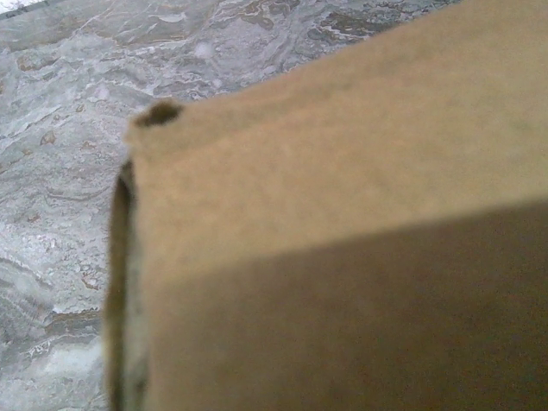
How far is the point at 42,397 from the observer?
165 mm

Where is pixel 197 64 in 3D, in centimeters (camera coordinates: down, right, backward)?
(-11.3, -6.2, -27.1)

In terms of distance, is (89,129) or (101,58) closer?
(89,129)

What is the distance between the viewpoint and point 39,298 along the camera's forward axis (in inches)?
7.64

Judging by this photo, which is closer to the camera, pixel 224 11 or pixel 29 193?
pixel 29 193

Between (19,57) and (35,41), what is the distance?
2.5 centimetres

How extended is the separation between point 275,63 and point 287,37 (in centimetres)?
3.0

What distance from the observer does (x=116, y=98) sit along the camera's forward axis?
0.273 metres

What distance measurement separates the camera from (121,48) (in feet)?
1.013

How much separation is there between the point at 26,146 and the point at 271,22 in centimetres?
22.1

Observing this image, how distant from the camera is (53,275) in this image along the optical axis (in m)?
0.200

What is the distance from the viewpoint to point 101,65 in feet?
0.992

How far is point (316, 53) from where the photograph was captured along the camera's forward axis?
0.808 ft

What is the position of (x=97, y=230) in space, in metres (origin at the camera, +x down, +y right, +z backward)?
(0.016, -0.109, -0.209)

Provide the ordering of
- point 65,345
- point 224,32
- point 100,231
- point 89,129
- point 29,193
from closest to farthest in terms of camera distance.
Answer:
point 65,345 → point 100,231 → point 29,193 → point 89,129 → point 224,32

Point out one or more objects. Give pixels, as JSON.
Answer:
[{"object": "paper box", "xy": [343, 214]}]

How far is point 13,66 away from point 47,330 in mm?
290

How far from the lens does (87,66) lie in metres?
0.306
